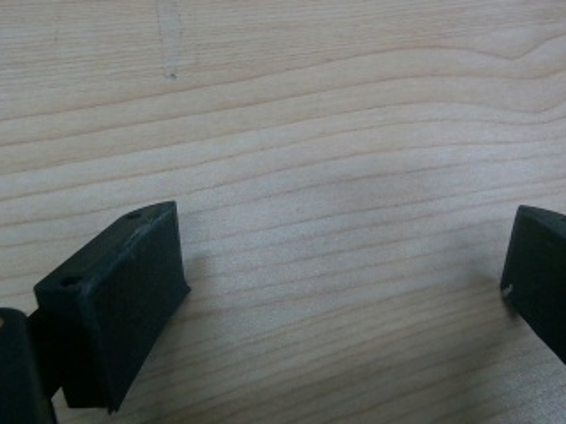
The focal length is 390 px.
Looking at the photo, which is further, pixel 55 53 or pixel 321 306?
pixel 55 53

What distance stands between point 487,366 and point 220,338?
0.07 metres

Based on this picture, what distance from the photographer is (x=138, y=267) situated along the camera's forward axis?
2.89 inches

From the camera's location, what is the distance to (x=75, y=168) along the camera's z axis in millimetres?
121

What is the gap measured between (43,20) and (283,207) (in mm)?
123

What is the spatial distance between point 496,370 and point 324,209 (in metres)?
0.06

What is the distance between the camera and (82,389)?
67 mm

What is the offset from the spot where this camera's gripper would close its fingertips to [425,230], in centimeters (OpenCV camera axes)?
(2.3, -0.2, -0.7)

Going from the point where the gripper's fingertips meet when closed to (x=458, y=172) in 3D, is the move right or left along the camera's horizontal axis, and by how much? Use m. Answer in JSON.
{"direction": "right", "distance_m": 0.036}

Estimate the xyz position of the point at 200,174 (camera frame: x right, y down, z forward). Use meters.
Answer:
(-0.025, -0.011, 0.118)

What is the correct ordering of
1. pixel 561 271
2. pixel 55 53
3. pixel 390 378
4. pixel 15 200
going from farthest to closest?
pixel 55 53 → pixel 15 200 → pixel 390 378 → pixel 561 271

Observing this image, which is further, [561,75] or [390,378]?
[561,75]

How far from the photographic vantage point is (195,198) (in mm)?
114

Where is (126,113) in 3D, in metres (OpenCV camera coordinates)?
(-0.051, -0.032, 0.129)

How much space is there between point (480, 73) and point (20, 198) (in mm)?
153

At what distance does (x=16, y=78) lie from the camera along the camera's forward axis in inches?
5.45

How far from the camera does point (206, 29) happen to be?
14.5 cm

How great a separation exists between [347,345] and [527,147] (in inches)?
3.32

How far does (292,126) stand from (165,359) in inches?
3.02

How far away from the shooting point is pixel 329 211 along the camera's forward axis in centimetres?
11.0

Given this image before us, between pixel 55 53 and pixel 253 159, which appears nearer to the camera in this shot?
pixel 253 159

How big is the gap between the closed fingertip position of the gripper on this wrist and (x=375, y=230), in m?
0.01

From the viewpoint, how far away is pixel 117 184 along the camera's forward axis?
117 mm

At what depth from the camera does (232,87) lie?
0.13m

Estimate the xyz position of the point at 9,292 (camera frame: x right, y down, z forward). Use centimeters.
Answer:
(-7.2, 2.1, 10.5)

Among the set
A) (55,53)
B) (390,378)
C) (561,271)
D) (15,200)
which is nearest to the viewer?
(561,271)

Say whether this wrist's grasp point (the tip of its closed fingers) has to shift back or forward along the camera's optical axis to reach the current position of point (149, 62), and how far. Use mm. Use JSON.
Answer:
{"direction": "forward", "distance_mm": 27}
